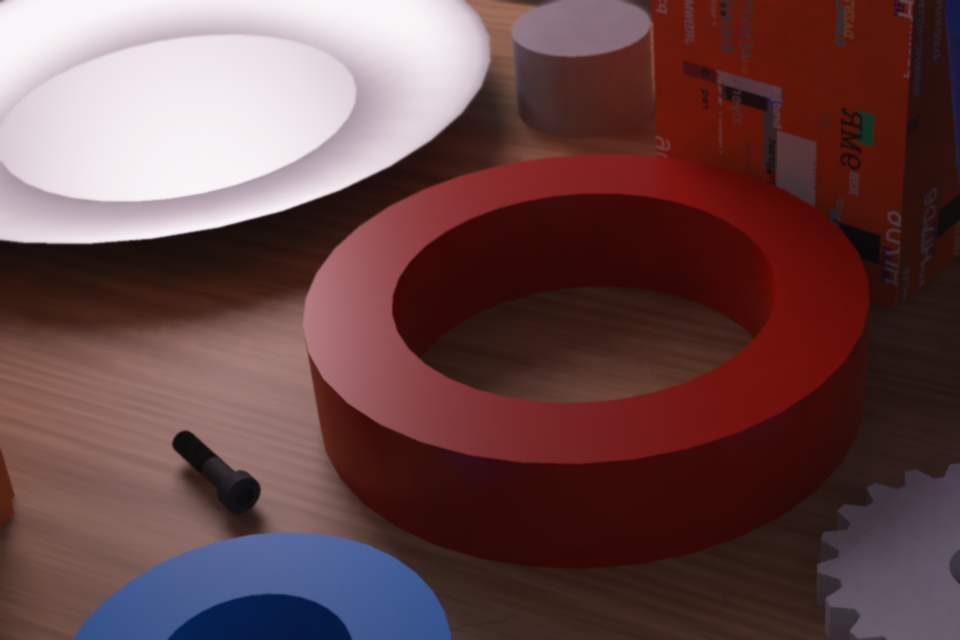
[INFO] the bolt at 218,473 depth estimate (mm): 335
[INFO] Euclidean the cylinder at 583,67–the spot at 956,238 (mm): 107
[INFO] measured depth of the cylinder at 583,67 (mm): 438
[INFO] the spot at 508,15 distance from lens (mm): 518
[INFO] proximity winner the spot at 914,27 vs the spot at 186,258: spot at 914,27
